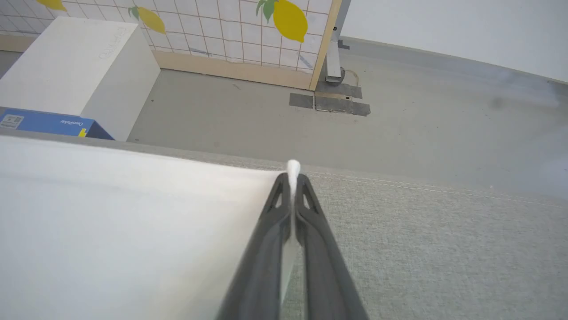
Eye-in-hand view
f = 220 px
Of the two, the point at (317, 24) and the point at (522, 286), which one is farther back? The point at (317, 24).
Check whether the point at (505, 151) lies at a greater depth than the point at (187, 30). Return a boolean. True
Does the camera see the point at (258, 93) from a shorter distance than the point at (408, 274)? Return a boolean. False
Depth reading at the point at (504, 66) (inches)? 28.7 in.
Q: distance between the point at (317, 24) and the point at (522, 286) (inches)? 21.1 in.
